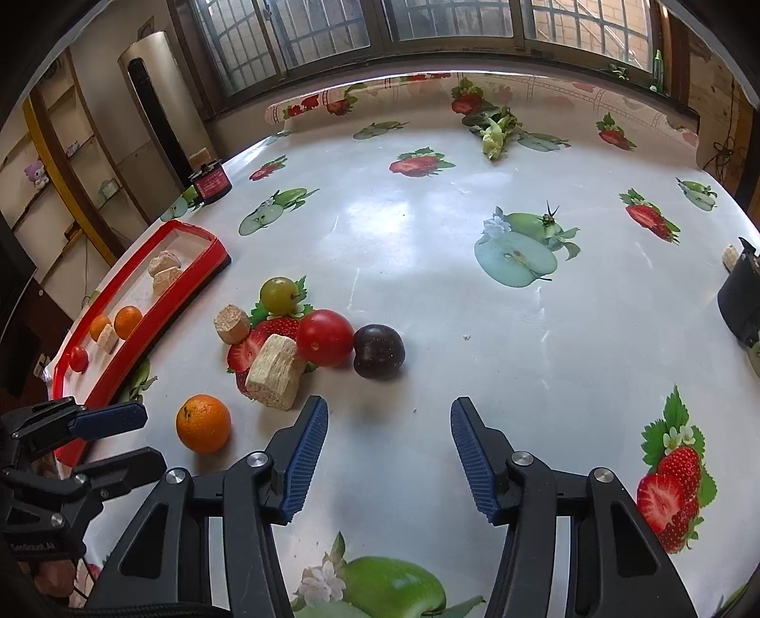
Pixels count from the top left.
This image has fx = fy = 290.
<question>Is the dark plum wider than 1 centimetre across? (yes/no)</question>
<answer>yes</answer>
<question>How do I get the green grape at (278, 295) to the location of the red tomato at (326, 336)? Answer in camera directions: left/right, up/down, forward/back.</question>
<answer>right by 4.1 centimetres; down by 2.6 centimetres; back by 3.7 centimetres</answer>
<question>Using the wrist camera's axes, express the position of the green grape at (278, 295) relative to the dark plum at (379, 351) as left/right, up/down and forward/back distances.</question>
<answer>left by 6.7 centimetres; up by 3.2 centimetres; forward by 4.1 centimetres</answer>
